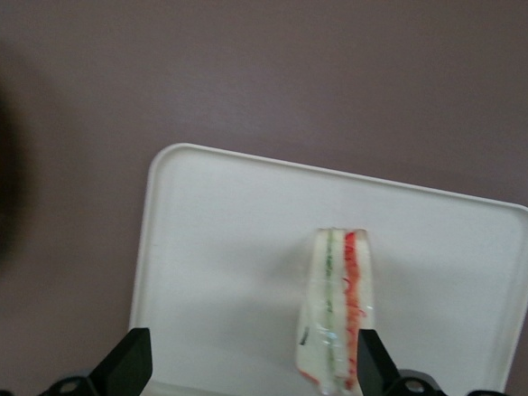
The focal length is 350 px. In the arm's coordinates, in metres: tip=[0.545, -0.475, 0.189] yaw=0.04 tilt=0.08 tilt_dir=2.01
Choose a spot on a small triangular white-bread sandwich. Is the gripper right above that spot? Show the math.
Small triangular white-bread sandwich: pixel (338, 306)
Going straight down, the gripper lands at: (275, 257)
Offset right in the picture ≈ 0.057 m
Offset up in the picture ≈ -0.041 m
Picture right, in the arm's axes = (cos(yaw), sin(yaw)) = (cos(0.04), sin(0.04)) = (0.999, 0.040)
Picture up, in the arm's axes = (-sin(yaw), cos(yaw)) = (-0.040, 0.999)
Move = offset right · picture right + offset up · picture up = 0.057 · (0.999, 0.040) + (-0.041) · (-0.040, 0.999) = (0.059, -0.039) m
New position = tip + move = (0.545, -0.475) + (0.059, -0.039) = (0.604, -0.514) m
Distance to move = √(0.059² + (-0.039)²) = 0.071 m
Lined up (within 0.02 m)? 0.071 ≥ 0.02, so no
